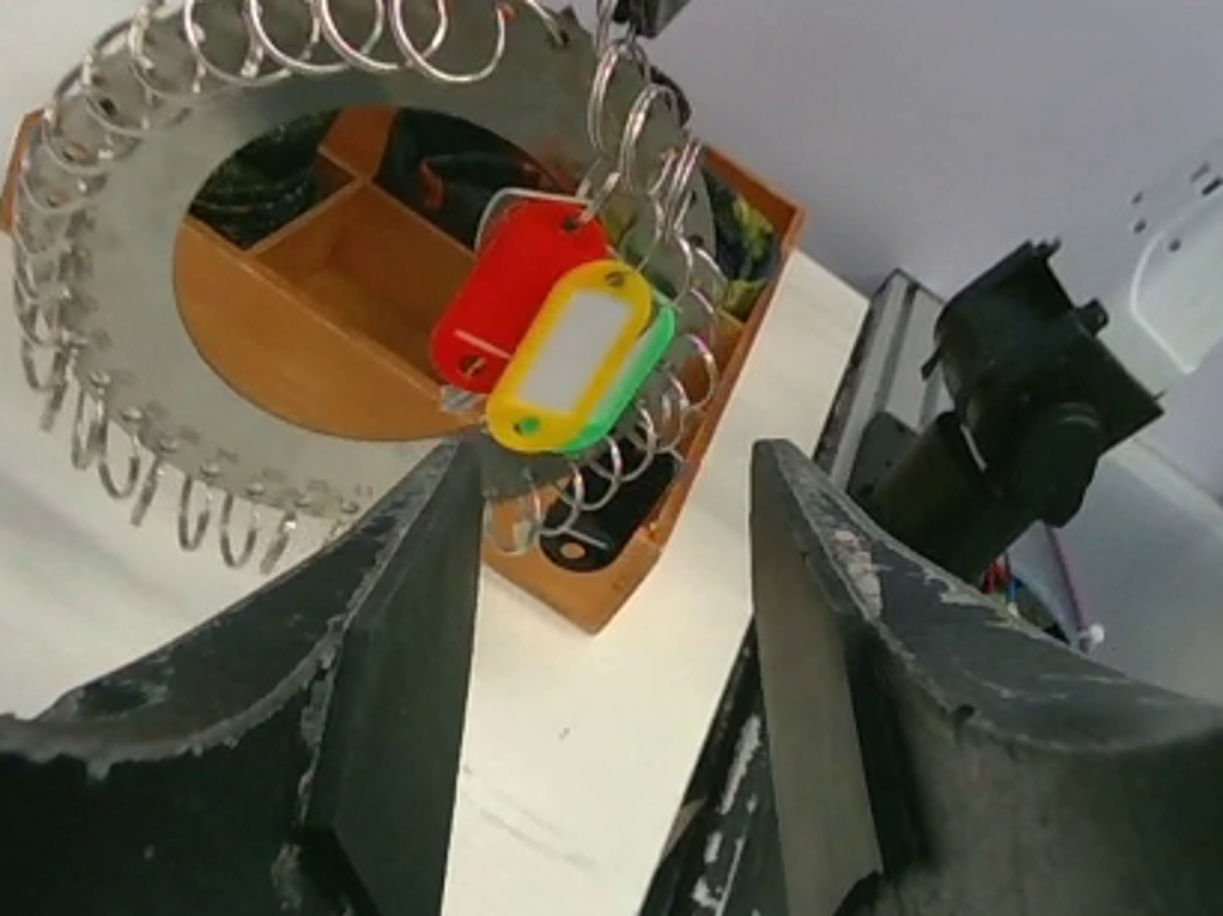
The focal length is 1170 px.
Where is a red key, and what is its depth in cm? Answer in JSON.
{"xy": [541, 234], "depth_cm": 22.6}
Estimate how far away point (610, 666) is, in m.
0.405
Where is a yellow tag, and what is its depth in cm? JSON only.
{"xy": [583, 338], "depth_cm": 23.0}
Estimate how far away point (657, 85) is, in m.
0.220
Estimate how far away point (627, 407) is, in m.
0.246
